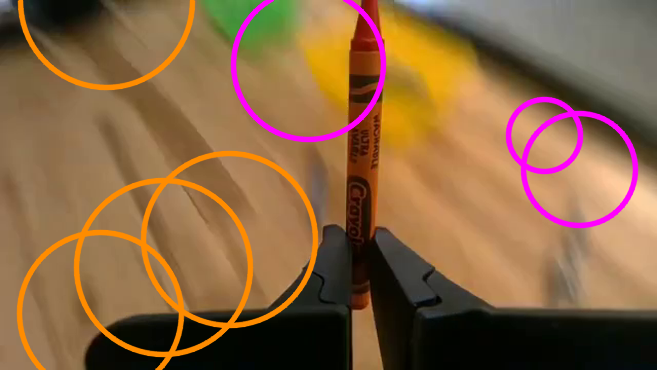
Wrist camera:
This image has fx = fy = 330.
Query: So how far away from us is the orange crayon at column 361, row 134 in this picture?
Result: around 3.3 inches
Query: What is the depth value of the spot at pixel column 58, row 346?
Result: around 9.9 inches
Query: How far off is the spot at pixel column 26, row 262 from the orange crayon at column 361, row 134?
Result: around 14.0 inches
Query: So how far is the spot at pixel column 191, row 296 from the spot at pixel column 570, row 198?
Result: around 13.3 inches
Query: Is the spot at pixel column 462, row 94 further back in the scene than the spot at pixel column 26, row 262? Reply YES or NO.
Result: YES
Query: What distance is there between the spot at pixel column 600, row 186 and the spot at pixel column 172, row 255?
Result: around 15.3 inches
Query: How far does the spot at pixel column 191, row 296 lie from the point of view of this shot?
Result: around 10.5 inches
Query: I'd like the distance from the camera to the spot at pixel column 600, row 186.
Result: around 11.9 inches
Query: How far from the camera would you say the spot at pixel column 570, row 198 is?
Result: around 11.8 inches
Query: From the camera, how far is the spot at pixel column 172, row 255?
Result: around 11.3 inches
